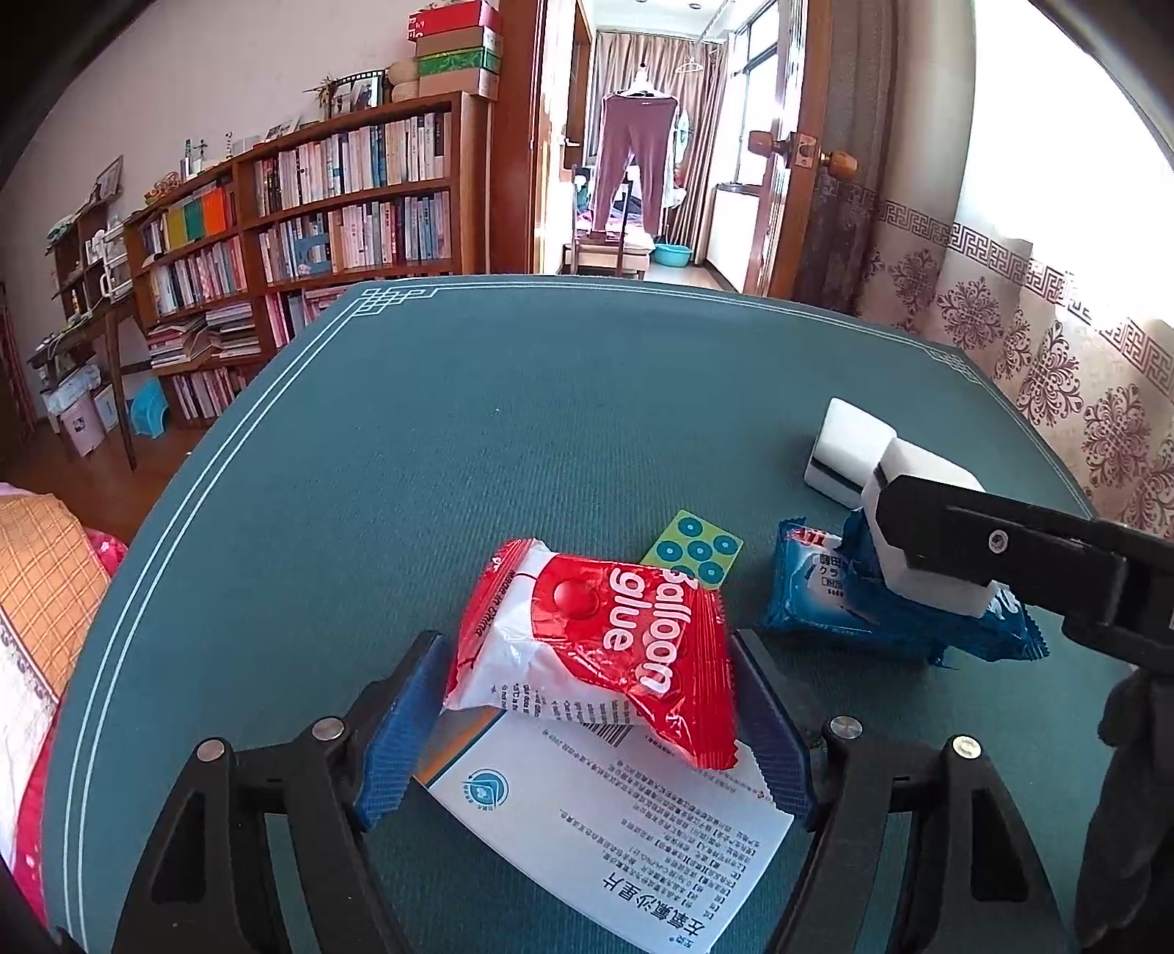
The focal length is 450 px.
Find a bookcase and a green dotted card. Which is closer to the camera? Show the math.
Bookcase: pixel (250, 249), depth ≈ 99.9 cm
Green dotted card: pixel (695, 548), depth ≈ 16.4 cm
Depths: 16.4 < 99.9
Closer to the camera: green dotted card
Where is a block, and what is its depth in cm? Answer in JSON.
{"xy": [850, 445], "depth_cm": 19.7}
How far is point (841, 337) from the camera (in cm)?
37.9
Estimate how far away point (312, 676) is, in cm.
13.1
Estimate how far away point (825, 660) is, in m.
0.15
